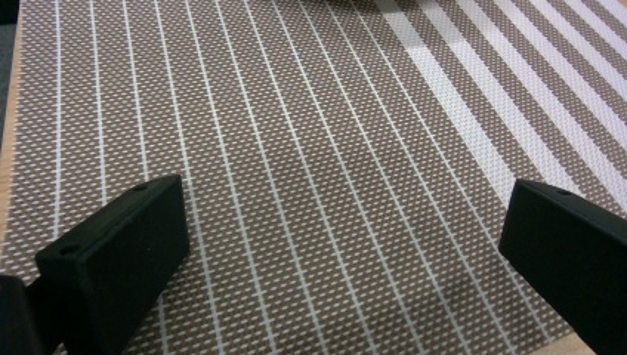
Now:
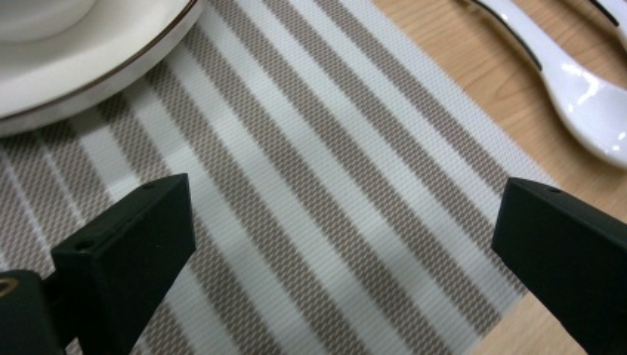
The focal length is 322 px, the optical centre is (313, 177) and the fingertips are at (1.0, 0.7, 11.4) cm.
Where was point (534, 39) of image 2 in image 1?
out of view
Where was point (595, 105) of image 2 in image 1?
out of view
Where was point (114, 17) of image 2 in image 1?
out of view
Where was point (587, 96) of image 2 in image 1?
out of view
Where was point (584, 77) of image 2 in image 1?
out of view
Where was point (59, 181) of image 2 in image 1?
[370, 34]
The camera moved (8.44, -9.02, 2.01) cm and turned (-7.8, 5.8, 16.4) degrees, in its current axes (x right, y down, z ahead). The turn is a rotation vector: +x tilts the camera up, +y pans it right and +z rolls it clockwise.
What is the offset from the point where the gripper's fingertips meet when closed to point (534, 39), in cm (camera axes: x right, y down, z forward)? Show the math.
In image 1: out of view, so can't triangulate
Depth: about 15.1 cm
Right of the camera: about 10.5 cm
Down from the camera: about -6.6 cm
Offset = (right, down, depth) - fingertips = (10.5, -6.6, 15.1) - (1.0, 0.7, 11.4) = (9.5, -7.3, 3.7) cm
Is that point where the fingertips would close? no
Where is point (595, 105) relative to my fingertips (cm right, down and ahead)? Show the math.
In image 1: out of view, so can't triangulate
Depth: about 14.1 cm
Right of the camera: about 12.5 cm
Down from the camera: about -3.2 cm
Offset = (right, down, depth) - fingertips = (12.5, -3.2, 14.1) - (1.0, 0.7, 11.4) = (11.5, -3.9, 2.7) cm
Is that point where the fingertips would close? no
